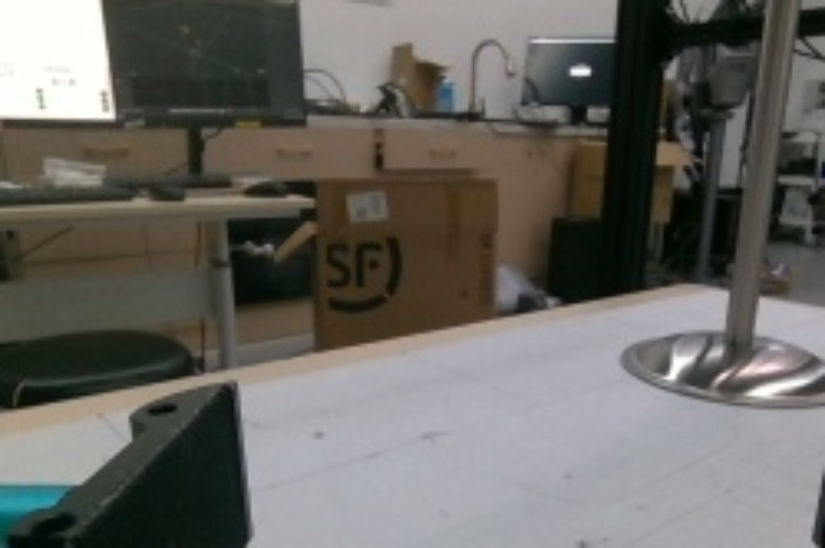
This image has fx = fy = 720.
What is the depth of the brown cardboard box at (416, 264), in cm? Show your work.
Physical size ≈ 49.2 cm
Opposite edges: (318, 264), (493, 264)
Size in the image = 493 - 318 = 175 px
Depth = focal length * physical size / size in the image = 720 * 49.2 / 175 = 202.4 cm
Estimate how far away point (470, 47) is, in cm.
329.6
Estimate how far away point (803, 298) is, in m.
3.44
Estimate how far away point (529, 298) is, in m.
2.63
